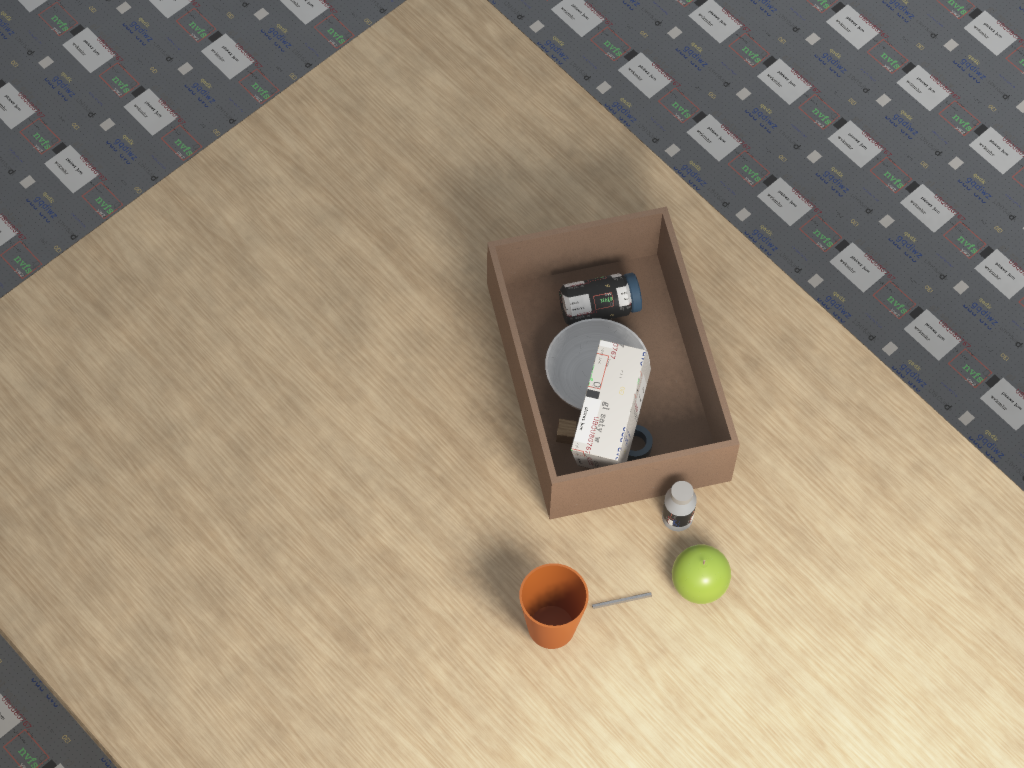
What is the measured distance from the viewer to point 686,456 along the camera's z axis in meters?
3.318

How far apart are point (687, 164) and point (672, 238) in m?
1.076

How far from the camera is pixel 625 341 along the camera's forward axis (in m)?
3.495

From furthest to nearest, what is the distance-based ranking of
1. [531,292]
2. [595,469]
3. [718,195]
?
[718,195], [531,292], [595,469]

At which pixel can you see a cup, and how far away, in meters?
[553,604], 3.336 meters

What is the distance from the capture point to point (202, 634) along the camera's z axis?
10.889 feet

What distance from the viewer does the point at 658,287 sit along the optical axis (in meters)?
3.562

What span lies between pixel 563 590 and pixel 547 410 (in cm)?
29.6

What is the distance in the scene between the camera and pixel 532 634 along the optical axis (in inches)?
129.50

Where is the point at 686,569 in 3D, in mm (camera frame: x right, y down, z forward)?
(233, 247, 3298)

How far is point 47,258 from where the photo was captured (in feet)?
14.476

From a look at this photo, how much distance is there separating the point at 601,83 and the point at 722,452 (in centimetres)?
142.3

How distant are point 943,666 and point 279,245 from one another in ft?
3.668

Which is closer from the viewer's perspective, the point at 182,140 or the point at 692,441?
the point at 692,441

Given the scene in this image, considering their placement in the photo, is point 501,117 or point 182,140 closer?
point 501,117

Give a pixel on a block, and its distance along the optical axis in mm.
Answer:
[566, 431], 3430 mm

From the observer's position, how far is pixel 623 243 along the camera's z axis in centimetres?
353.5

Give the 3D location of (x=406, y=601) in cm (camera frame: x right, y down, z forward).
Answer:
(-14.3, 29.4, 334.4)

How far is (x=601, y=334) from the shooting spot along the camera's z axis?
350.3 cm
